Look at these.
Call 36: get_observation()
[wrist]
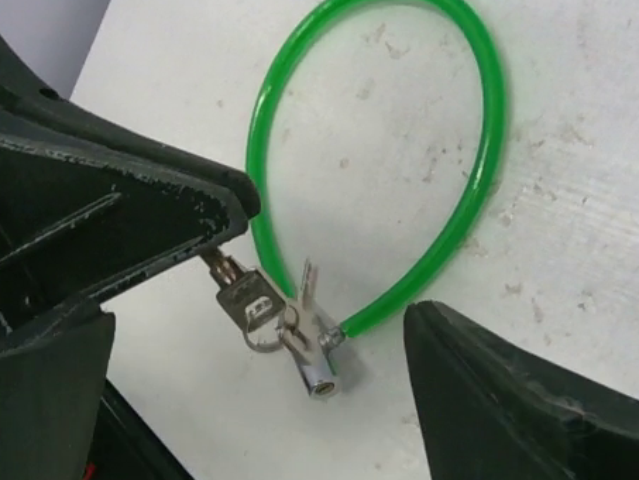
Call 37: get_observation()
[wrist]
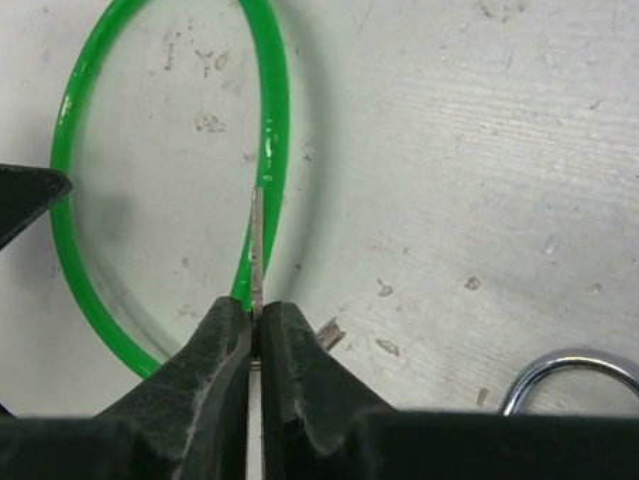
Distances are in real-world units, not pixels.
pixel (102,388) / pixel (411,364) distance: 19.9 cm
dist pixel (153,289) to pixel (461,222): 17.7 cm
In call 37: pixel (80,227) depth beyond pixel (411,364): 11.4 cm
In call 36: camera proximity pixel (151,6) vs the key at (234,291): the key at (234,291)
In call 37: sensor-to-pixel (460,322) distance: 24.6 cm
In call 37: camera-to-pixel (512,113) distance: 23.8 cm
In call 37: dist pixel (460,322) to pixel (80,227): 24.1 cm
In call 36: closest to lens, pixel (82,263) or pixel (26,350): pixel (26,350)
